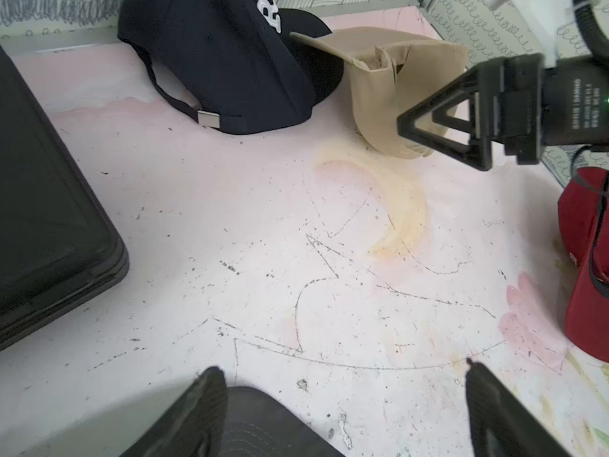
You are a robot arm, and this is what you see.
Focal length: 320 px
camera depth of the tan cap at x=389, y=87 (inches): 11
the spot at x=587, y=428 depth value (inches): 13
the spot at x=332, y=275 range from camera (inches): 12
the spot at x=100, y=272-the spot at x=466, y=359 closer to camera: spot at x=100, y=272
estimated 3D distance, the spot at x=46, y=225 to the tan cap at x=389, y=87 (inches): 10
the spot at x=354, y=174 depth (from camera) (inches): 15
est. distance the spot at x=587, y=428 to the spot at x=100, y=272 (inches): 19
